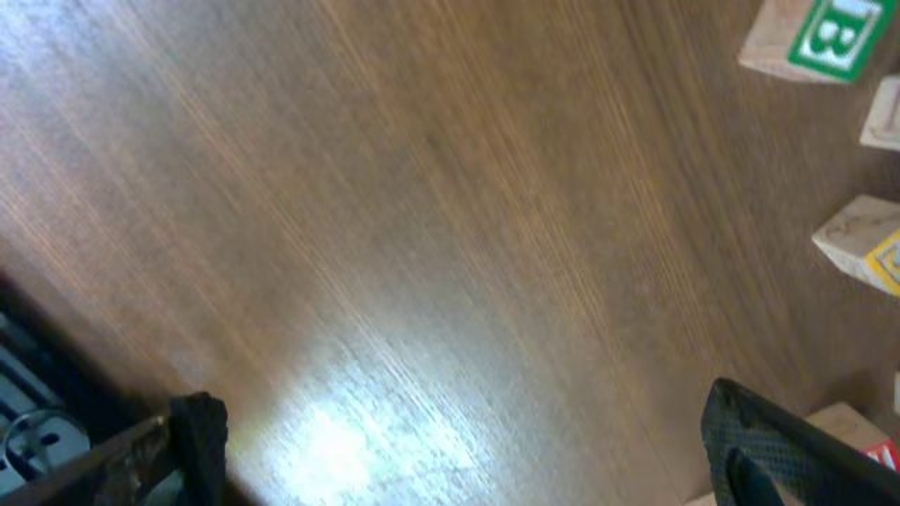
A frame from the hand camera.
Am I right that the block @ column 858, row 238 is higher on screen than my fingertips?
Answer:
yes
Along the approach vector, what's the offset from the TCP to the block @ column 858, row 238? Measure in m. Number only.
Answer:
0.123
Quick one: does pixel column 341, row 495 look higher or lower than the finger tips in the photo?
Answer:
lower
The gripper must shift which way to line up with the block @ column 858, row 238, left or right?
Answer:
right
